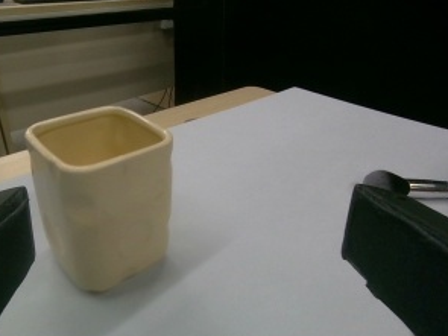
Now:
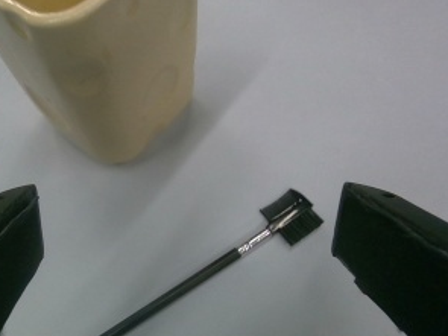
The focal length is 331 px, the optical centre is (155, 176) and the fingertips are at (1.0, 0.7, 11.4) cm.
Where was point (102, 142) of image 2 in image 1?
[85, 266]
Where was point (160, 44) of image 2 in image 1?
[140, 203]
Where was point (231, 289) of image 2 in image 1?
out of view
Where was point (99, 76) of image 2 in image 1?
[94, 211]
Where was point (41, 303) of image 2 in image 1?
out of view
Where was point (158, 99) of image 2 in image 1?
[134, 244]
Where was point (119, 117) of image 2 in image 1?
[101, 247]
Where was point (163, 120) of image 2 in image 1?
[137, 264]
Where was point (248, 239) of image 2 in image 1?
out of view
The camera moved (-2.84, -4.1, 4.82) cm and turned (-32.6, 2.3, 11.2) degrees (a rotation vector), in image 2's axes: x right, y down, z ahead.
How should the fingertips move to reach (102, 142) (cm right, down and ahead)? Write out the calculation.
Same point in image 1: (85, 266)
Lens distortion: small
Without the rotation = (85, 266) rotated by (32.6, -2.3, -11.2) degrees = (71, 87)
Shift in y = 87 - 142 = -55 px
Pixels from centre = 87 - 176 = -89 px
Depth = (focal length * move down - pixels from centre * move ahead) / shift = (331 * (-4.1) - (-89) * 4.82) / (-55) = (-1357.1 - (-428.98)) / (-55) = -928.12 / (-55) = 16.9 cm
Right of the camera = (x - centre x) * depth / focal length = (102 - 155) * 16.9 / 331 = -2.7 cm
Down from the camera = (y - centre y) * depth / focal length = (142 - 176) * 16.9 / 331 = -1.7 cm
From the fingertips = (right, down, depth) - fingertips = (-2.7, -1.7, 16.9) - (1.0, 0.7, 11.4) = (-3.7, -2.4, 5.5) cm
Is that point where the fingertips would close? no
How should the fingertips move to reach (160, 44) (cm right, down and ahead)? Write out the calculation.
Same point in image 1: (140, 203)
Lens distortion: small
Without the rotation = (140, 203) rotated by (32.6, -2.3, -11.2) degrees = (109, 6)
Shift in x = 109 - 160 = -51 px
Pixels from centre = 109 - 155 = -46 px
Depth = (focal length * move right - pixels from centre * move ahead) / shift = (331 * (-2.84) - (-46) * 4.82) / (-51) = (-940.04 - (-221.72)) / (-51) = -718.32 / (-51) = 14.1 cm
Right of the camera = (x - centre x) * depth / focal length = (160 - 155) * 14.1 / 331 = 0.2 cm
Down from the camera = (y - centre y) * depth / focal length = (44 - 176) * 14.1 / 331 = -5.6 cm
From the fingertips = (right, down, depth) - fingertips = (0.2, -5.6, 14.1) - (1.0, 0.7, 11.4) = (-0.8, -6.3, 2.7) cm
Is that point where the fingertips would close? no
